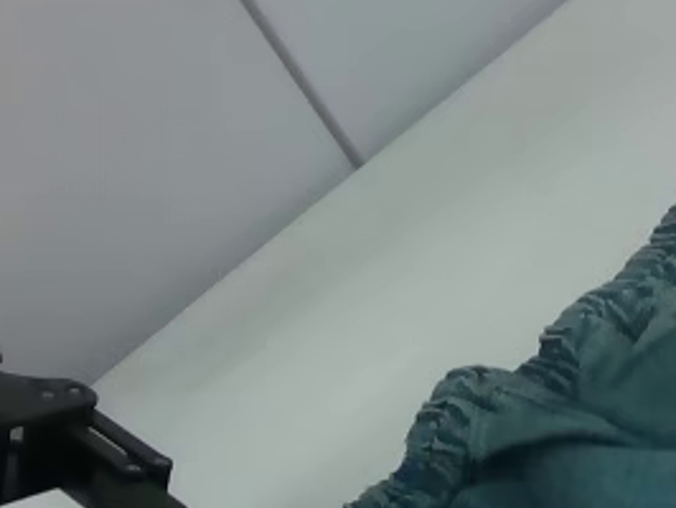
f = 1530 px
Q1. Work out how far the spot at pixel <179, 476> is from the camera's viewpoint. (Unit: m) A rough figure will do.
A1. 0.79 metres or so.

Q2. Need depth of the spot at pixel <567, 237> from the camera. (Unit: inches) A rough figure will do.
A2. Its depth is about 29 inches.

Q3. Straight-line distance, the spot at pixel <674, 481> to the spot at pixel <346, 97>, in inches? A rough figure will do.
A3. I'd say 23 inches.

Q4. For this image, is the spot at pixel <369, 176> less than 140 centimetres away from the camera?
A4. yep

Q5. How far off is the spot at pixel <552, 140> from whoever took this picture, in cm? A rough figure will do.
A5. Roughly 86 centimetres from the viewpoint.

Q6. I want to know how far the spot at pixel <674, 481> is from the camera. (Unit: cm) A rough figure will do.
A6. Close to 46 centimetres.

